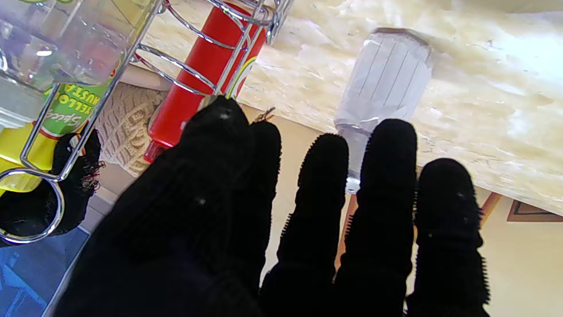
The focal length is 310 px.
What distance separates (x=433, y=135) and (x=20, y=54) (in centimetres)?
30.0

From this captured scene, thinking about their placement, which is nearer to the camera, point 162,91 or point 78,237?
point 78,237

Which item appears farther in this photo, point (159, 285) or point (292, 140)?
point (292, 140)

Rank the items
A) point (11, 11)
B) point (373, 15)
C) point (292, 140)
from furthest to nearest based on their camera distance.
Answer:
point (292, 140)
point (373, 15)
point (11, 11)

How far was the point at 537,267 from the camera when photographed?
0.365 meters

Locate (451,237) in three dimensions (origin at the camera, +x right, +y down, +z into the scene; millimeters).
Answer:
(59, 28, 110)

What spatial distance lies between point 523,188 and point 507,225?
0.093 m

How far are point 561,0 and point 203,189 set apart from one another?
0.150m

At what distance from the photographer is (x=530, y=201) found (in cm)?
34.9

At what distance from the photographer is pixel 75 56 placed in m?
0.121

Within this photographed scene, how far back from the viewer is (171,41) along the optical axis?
377 mm

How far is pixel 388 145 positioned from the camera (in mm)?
121

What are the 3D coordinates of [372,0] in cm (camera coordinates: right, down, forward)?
(4.7, -8.2, 16.7)

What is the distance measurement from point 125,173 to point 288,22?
1.523 feet

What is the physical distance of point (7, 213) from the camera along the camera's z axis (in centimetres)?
18.5

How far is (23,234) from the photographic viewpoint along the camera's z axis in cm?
18.8

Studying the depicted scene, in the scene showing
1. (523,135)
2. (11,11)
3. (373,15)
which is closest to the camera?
(11,11)

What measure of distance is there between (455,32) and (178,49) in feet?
1.086

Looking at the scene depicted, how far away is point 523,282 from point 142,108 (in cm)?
65.0

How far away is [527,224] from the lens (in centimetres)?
38.1

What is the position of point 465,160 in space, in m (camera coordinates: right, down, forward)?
(0.184, 0.002, 0.321)

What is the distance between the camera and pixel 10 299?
1.714 ft

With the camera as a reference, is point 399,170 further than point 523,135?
No
